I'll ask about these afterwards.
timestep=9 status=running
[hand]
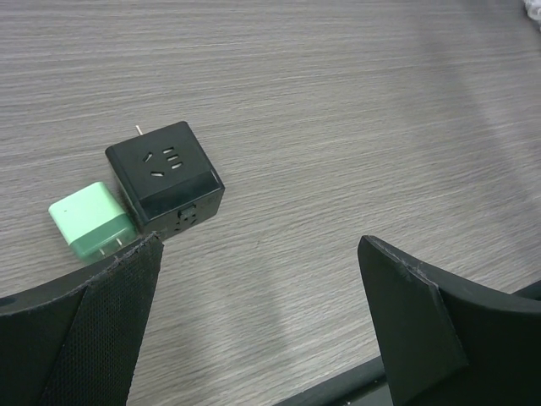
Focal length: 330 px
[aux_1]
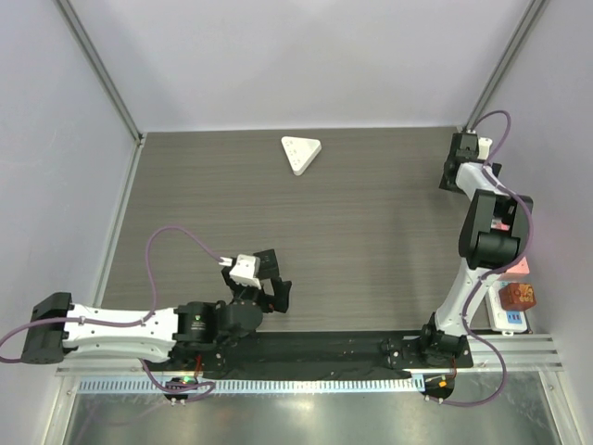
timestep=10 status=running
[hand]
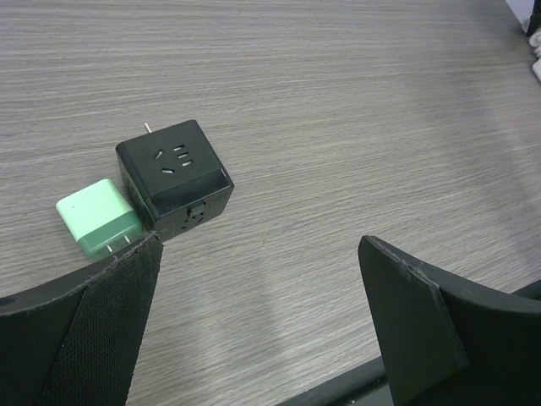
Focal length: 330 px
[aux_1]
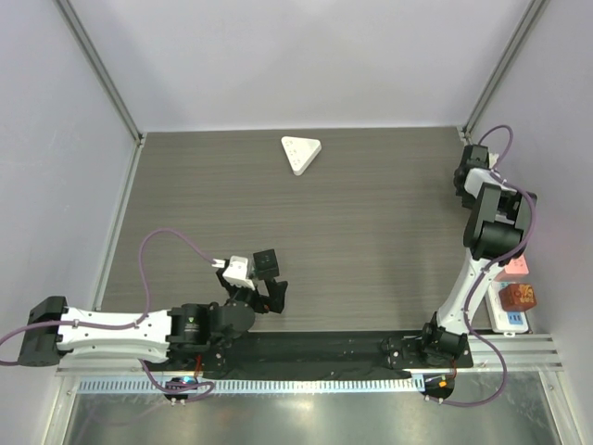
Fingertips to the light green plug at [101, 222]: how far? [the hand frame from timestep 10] approx. 13.3 centimetres
